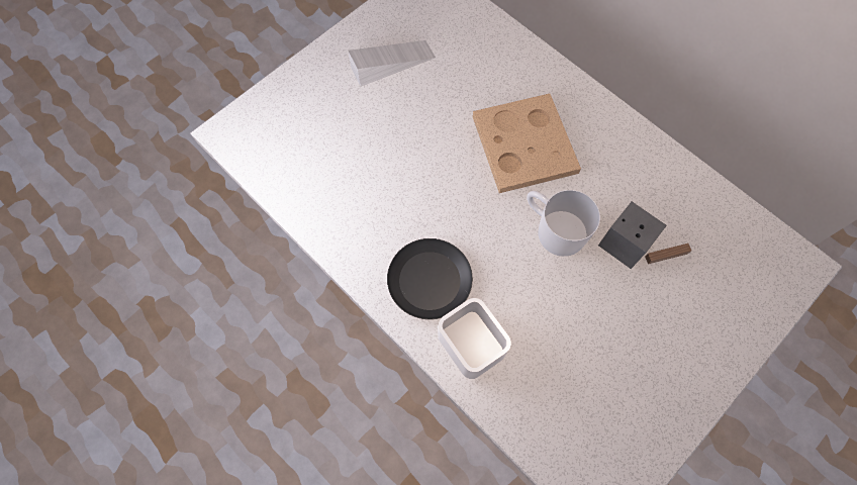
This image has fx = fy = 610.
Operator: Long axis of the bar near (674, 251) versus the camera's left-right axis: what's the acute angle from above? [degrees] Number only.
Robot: 15
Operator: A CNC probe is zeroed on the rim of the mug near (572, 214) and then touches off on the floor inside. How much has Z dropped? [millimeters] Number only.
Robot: 71
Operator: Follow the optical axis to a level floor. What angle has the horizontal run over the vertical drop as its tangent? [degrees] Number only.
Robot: 22
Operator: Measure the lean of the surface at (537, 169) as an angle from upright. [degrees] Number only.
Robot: 90
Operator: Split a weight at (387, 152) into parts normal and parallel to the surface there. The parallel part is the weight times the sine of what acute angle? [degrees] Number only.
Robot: 0
